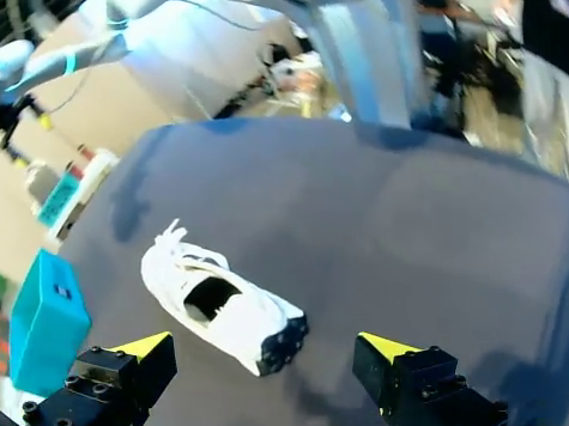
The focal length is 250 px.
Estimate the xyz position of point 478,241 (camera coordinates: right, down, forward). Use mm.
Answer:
(241, 26, 245)

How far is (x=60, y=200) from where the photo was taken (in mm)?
1249

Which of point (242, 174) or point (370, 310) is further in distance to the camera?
point (242, 174)

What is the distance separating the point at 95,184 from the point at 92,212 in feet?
3.009

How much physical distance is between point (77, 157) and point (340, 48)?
2116 mm

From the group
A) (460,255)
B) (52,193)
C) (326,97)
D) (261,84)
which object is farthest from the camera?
(261,84)

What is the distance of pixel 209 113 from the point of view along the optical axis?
7.911 ft

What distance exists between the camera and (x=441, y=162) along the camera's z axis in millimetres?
332

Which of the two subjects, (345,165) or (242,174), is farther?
(242,174)

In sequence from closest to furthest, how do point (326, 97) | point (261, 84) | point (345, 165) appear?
point (345, 165) < point (326, 97) < point (261, 84)

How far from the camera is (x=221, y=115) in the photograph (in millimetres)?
2507

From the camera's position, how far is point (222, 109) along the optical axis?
2.513m

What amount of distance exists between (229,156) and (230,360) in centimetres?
42.2

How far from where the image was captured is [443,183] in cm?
31.0

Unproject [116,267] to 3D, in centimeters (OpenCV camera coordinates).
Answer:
(-39.2, 11.9, 49.0)

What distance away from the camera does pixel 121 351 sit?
0.063m

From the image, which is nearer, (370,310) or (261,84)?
(370,310)

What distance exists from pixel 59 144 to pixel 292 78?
218.8 centimetres

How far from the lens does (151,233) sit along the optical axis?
0.501 m

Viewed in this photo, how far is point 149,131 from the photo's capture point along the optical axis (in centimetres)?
100.3

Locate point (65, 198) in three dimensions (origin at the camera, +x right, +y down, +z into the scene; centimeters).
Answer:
(-151.1, -15.9, 127.5)

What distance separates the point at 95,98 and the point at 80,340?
2018 mm

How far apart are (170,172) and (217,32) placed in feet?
7.586
